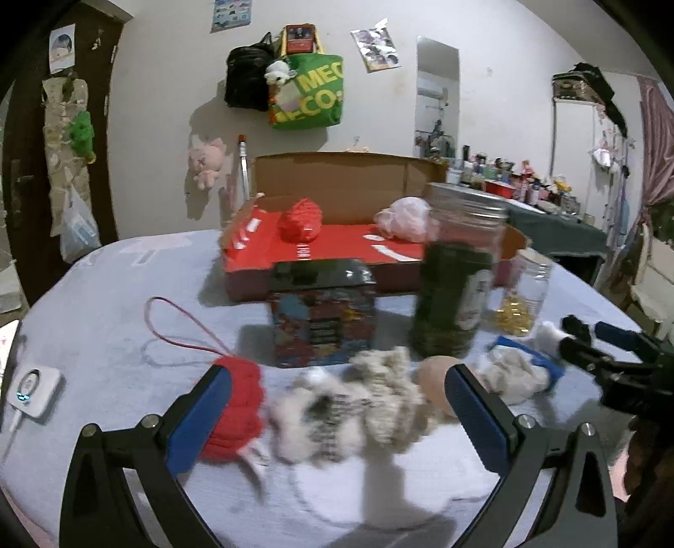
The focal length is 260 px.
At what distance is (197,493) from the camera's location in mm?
87

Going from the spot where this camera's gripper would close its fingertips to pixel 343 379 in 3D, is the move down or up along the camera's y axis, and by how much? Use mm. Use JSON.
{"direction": "down", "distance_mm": 24}

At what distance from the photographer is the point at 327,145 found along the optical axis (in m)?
1.14

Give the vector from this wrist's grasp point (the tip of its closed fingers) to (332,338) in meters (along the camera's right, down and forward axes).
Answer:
(-0.003, -0.004, 0.039)

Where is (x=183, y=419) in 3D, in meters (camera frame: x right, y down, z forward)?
(-0.050, 0.041, 0.065)

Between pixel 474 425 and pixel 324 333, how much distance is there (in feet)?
0.36

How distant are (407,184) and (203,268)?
0.38m

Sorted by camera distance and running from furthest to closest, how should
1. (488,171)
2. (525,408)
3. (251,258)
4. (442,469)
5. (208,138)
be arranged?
(488,171), (208,138), (251,258), (525,408), (442,469)

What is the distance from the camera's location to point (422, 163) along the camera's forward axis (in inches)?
17.05

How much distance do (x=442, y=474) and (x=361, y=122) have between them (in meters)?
1.38

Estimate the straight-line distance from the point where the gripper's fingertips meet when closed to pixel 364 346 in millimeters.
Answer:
52

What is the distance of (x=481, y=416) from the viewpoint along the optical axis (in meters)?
0.07

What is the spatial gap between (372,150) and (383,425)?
1347mm

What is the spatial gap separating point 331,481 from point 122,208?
64.80 inches

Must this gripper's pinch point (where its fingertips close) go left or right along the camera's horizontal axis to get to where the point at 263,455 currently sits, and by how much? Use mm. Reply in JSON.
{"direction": "left", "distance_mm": 36}

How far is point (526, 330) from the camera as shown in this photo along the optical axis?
0.657 feet

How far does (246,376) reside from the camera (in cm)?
13.4

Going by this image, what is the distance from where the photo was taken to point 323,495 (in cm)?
9.7

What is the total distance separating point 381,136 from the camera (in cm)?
114.8

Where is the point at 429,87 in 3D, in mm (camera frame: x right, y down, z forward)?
(507, -1123, 1021)

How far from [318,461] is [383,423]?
0.04m

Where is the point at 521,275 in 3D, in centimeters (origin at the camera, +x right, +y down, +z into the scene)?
(16.3, -1.5, 18.7)

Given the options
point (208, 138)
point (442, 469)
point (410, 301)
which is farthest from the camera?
point (208, 138)

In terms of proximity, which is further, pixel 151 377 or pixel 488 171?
pixel 488 171

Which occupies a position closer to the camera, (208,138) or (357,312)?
(357,312)

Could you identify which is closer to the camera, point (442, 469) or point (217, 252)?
point (442, 469)

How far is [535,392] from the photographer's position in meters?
0.14
